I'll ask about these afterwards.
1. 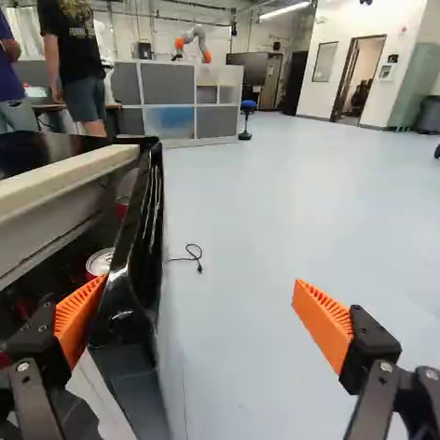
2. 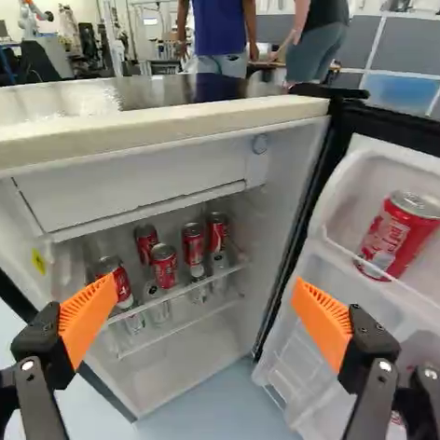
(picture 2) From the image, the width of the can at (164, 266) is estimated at 0.06 m.
